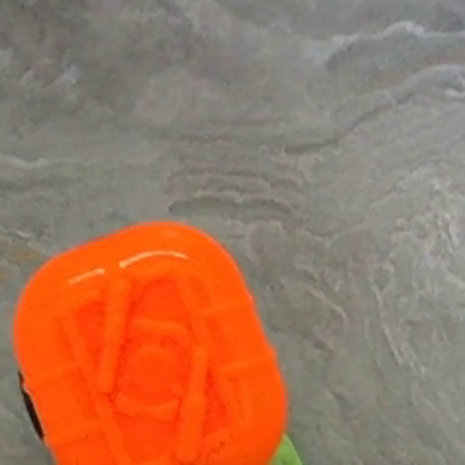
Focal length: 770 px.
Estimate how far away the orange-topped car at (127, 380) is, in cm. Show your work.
Real span ≈ 2.5 cm
Endpoints: (36, 417), (260, 327)
Apparent span = √((260 - 36)² + (417 - 327)²) = 241 px
Depth = focal length · real span / apparent span = 770 · 2.5 / 241 = 8.0 cm
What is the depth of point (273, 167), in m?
0.112
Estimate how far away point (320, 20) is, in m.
0.113
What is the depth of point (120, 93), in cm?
11.4
